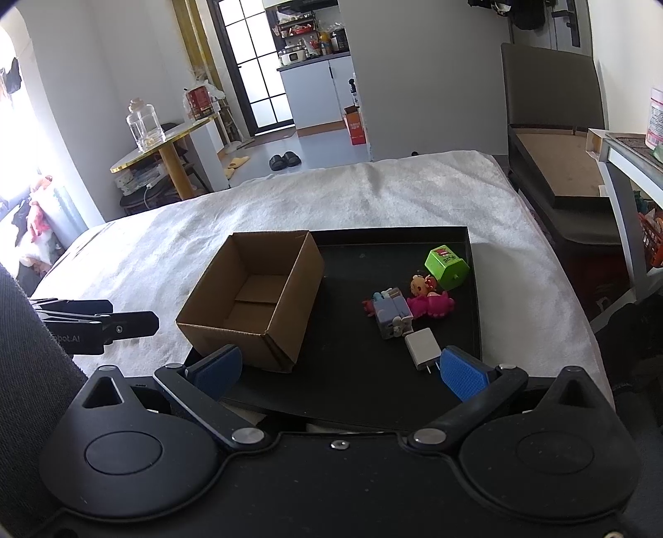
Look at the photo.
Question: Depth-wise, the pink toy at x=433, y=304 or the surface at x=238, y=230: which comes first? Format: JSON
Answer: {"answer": "pink toy at x=433, y=304"}

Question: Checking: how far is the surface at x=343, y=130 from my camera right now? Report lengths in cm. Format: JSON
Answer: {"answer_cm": 269.5}

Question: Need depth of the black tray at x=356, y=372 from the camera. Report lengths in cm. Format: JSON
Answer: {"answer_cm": 37.8}

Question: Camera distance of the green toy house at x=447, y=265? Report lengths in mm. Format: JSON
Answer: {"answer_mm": 413}

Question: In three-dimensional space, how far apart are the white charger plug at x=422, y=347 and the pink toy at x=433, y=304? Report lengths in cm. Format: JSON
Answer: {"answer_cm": 6.3}

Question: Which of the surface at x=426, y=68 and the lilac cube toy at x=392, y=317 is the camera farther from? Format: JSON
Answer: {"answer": "surface at x=426, y=68"}

